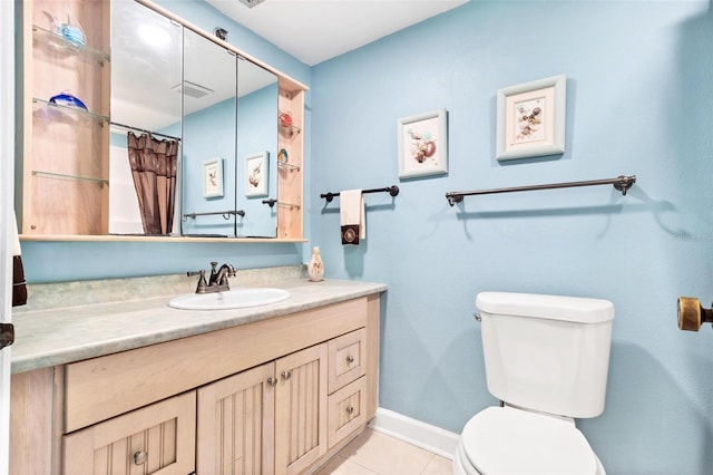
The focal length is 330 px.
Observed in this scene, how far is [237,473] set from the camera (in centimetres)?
112

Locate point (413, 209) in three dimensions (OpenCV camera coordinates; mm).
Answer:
(316, -156, 1840)

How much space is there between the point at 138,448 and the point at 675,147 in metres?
2.02

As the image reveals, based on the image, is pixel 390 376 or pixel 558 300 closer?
pixel 558 300

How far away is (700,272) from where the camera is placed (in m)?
1.21

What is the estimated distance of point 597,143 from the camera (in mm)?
1371

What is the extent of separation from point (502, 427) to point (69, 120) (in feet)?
6.18

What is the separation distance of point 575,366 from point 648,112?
101cm

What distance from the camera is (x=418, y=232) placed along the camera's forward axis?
1.82 m

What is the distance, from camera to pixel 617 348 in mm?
1332

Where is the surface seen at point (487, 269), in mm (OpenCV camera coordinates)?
(634, 154, 1618)

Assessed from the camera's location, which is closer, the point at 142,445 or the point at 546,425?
the point at 142,445

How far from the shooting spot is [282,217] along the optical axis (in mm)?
2051

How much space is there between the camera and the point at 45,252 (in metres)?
1.17

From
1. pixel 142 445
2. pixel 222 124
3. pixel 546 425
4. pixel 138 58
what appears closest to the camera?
pixel 142 445

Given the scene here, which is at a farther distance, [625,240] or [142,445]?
[625,240]

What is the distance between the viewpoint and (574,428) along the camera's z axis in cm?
112

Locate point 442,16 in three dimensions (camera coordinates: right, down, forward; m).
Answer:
(0.45, -1.16, 1.75)

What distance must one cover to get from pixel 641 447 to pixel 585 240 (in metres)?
0.82

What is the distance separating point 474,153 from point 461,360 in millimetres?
1037

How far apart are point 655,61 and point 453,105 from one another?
78 centimetres

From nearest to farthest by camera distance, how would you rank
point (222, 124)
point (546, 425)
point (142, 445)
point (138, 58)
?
point (142, 445)
point (546, 425)
point (138, 58)
point (222, 124)

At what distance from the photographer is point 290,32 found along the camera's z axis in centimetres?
192
